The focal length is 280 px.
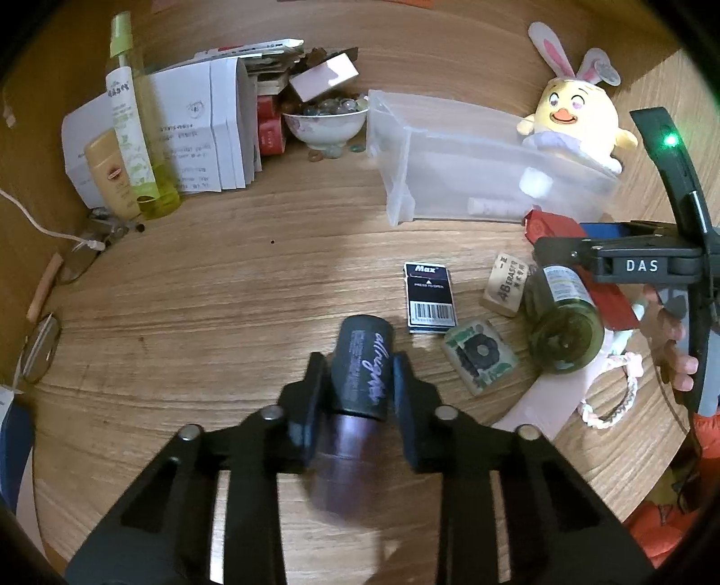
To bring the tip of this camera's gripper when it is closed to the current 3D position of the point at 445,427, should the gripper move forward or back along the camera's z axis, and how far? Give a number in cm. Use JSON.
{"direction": "back", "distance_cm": 5.9}

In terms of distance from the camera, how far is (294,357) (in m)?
0.134

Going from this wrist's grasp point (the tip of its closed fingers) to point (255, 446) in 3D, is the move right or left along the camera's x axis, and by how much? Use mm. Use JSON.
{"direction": "left", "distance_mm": 28}

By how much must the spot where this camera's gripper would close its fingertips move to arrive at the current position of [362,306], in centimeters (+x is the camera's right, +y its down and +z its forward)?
(0.2, -2.6, 2.6)

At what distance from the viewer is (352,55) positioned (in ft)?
0.853

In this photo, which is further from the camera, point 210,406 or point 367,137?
point 367,137

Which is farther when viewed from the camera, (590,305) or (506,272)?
(506,272)

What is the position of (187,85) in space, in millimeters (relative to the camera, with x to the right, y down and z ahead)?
(-146, -175, 151)

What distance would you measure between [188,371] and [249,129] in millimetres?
228

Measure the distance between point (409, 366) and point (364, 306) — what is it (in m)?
0.058

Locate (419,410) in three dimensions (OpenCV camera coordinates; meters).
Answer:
(0.019, 0.038, 0.081)

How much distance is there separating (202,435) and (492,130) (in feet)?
1.318

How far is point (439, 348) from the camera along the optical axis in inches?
5.51

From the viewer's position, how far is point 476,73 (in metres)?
0.297

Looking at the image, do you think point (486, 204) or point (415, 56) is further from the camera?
point (415, 56)

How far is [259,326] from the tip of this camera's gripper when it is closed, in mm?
59

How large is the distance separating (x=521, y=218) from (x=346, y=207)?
160 millimetres

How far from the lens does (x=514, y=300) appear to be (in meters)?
0.146

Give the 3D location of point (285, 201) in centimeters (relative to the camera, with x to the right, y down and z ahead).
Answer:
(-6.5, -7.8, 22.7)

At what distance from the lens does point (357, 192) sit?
23.8 centimetres

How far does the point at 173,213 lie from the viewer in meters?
0.218

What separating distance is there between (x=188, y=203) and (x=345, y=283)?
19.2 centimetres

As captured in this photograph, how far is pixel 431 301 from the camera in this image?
15.1 centimetres

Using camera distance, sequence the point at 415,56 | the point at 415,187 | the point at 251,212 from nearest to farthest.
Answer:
the point at 415,187
the point at 251,212
the point at 415,56

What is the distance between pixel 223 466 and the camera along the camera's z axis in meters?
0.065

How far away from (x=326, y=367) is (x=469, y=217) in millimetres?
177

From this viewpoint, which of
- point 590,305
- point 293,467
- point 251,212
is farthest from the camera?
point 251,212
